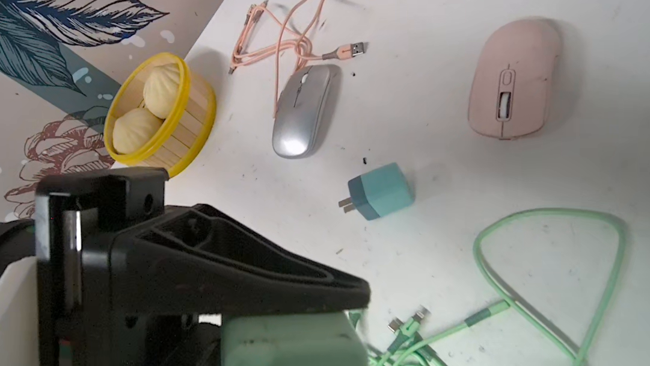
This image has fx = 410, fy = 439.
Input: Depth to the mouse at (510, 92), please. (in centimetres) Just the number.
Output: 32.2
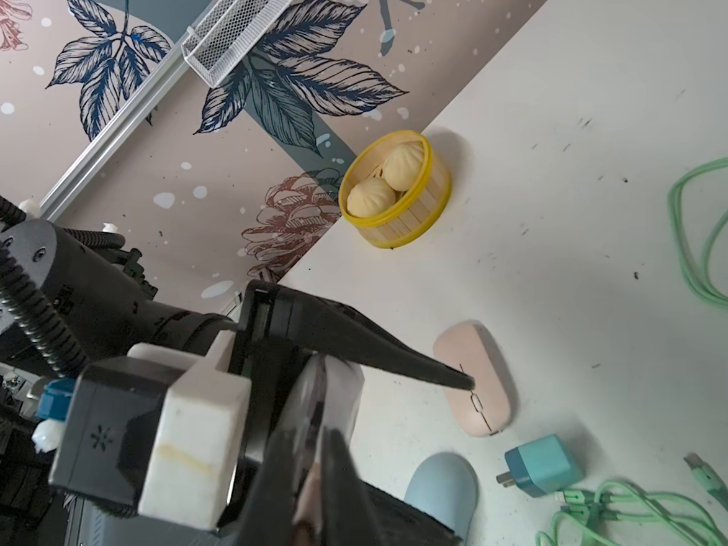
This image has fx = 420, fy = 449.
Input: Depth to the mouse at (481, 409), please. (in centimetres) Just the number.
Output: 40.2
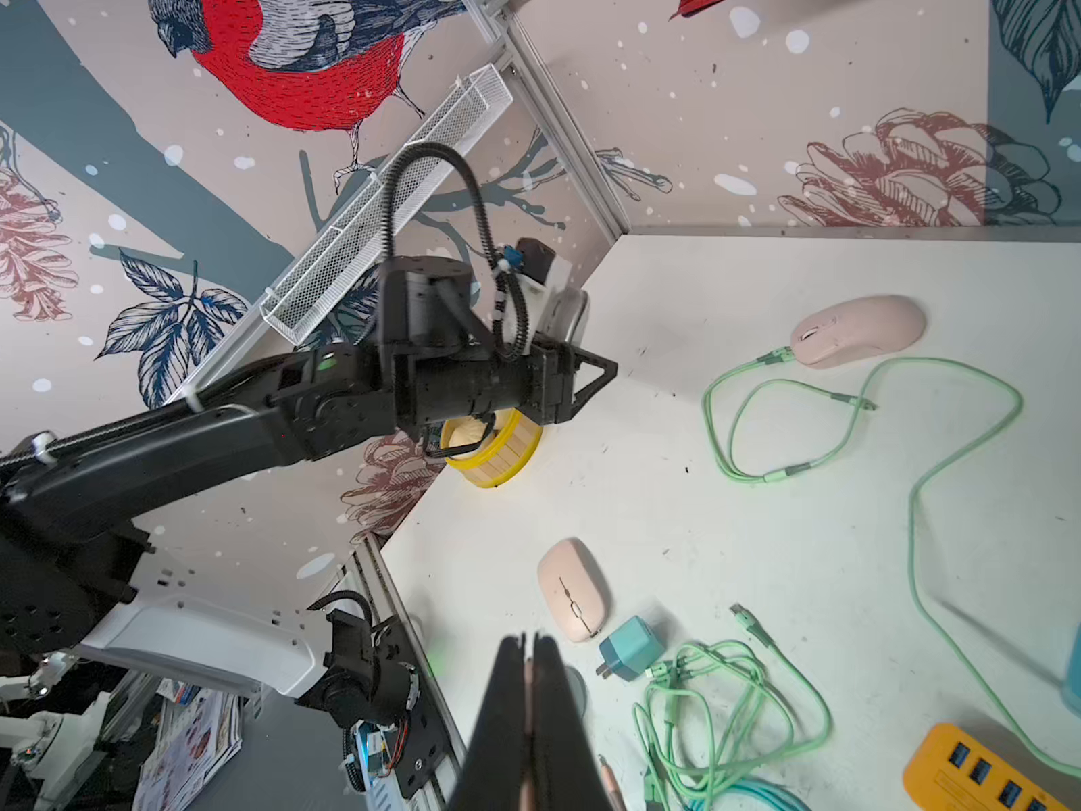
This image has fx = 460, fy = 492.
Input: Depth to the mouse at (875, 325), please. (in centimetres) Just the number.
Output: 43.7
